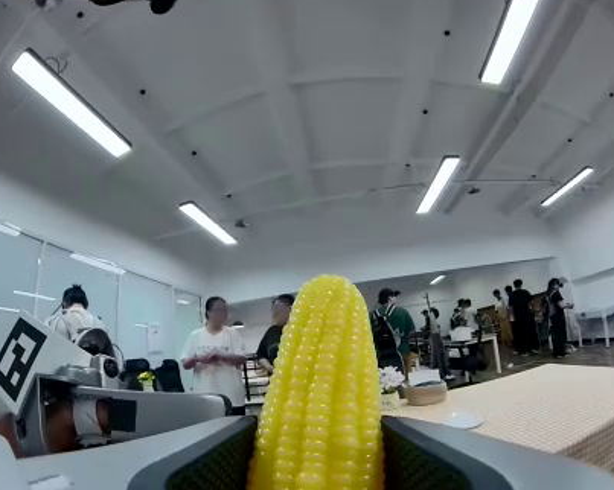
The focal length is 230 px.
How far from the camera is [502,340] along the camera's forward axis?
4.412 m

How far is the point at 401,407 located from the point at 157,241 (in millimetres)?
4014

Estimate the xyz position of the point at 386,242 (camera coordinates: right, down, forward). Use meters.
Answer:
(1.551, -0.079, 4.436)

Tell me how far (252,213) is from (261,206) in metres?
0.960

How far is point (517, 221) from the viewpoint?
4.224 meters

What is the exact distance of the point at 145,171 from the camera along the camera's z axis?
2854 mm

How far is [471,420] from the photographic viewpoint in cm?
52.1

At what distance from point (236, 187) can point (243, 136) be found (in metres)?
1.002

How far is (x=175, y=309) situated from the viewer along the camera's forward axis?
137.76 inches

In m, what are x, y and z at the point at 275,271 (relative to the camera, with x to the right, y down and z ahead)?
(-0.629, 0.510, 4.478)

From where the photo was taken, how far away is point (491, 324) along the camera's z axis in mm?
4666

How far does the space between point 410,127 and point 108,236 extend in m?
4.226

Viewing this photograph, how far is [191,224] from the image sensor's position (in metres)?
4.097

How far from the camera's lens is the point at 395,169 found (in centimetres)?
371.7

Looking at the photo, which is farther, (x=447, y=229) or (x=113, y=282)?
(x=447, y=229)

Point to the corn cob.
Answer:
(307, 470)

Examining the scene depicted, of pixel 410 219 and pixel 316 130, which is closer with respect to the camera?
pixel 316 130
